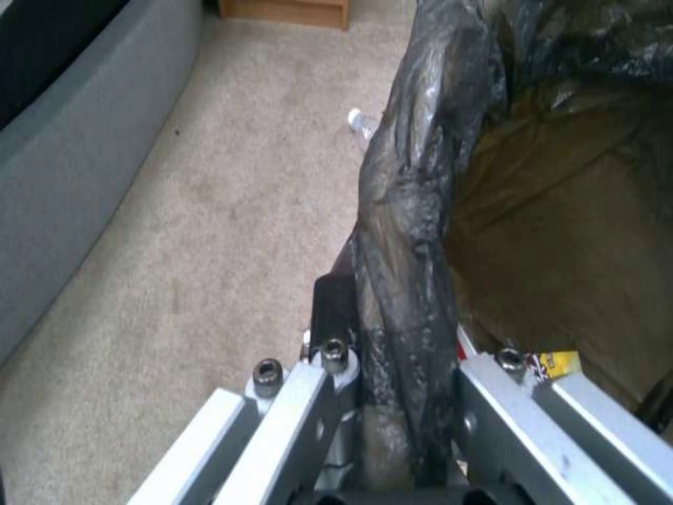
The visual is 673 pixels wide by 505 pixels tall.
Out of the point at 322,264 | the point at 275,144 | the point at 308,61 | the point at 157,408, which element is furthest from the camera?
the point at 308,61

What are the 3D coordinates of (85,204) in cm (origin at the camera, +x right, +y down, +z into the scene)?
(-42.5, -6.6, 58.5)

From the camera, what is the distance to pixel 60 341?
529 mm

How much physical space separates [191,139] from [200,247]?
0.248 metres

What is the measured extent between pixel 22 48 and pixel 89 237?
0.230 metres

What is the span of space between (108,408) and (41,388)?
10.3 cm

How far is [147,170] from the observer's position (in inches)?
28.28

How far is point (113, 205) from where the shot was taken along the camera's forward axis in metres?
0.649

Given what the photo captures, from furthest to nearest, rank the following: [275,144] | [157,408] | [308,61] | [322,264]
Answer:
[308,61] → [275,144] → [322,264] → [157,408]

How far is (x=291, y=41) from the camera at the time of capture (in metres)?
1.001

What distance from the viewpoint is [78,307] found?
0.559 meters

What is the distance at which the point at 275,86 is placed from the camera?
884 mm

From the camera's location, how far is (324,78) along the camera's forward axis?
91.0cm

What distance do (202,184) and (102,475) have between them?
16.41 inches

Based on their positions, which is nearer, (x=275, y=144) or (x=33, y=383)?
(x=33, y=383)

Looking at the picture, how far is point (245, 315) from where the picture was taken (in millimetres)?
563

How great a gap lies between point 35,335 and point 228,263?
0.973 ft

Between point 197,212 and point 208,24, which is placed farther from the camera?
point 208,24

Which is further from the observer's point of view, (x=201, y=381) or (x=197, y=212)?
(x=197, y=212)

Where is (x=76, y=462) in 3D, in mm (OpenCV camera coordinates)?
(-340, 203, 450)

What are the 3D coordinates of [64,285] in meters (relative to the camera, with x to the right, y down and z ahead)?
(-0.450, 0.036, 0.570)

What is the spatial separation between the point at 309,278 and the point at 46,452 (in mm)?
403

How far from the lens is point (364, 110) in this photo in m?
0.836
